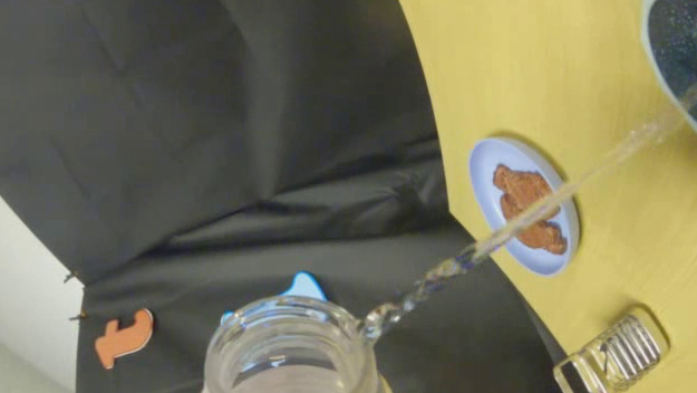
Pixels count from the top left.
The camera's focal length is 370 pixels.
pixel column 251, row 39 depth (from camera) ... 27 in
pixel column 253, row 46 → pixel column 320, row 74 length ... 7 in
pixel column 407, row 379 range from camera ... 24 in
